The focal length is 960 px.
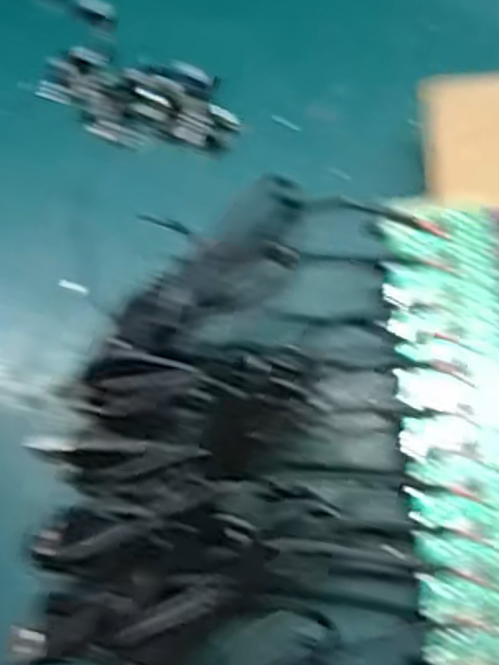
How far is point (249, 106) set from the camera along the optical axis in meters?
0.37

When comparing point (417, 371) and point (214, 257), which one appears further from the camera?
point (214, 257)

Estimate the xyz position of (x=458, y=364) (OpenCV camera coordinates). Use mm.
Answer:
(64, 10, 292)

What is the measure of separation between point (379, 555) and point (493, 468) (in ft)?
0.14

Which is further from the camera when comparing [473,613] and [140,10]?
[140,10]

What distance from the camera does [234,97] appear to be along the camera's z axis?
37.6 centimetres

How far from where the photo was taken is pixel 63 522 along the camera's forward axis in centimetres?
32.2

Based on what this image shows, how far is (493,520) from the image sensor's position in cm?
27.5

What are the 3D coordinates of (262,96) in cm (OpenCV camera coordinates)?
(0.5, -9.3, 37.6)

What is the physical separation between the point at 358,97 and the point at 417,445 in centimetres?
15.1

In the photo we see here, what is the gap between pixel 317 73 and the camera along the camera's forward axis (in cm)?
37.8

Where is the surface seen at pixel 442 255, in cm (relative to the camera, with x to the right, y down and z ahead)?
(6.1, -2.4, 30.3)

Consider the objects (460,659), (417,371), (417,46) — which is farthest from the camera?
(417,46)

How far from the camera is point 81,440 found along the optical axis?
1.040 ft

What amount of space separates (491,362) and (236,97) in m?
0.15

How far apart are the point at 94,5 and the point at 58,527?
210mm

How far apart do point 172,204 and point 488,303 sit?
0.13 metres

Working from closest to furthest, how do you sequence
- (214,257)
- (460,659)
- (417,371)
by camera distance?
(460,659)
(417,371)
(214,257)

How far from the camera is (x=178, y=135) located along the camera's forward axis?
1.215 ft

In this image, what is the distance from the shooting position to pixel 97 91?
0.38m

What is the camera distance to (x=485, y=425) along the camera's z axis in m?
0.28

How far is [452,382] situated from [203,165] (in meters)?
0.14

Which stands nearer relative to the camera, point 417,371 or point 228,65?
point 417,371
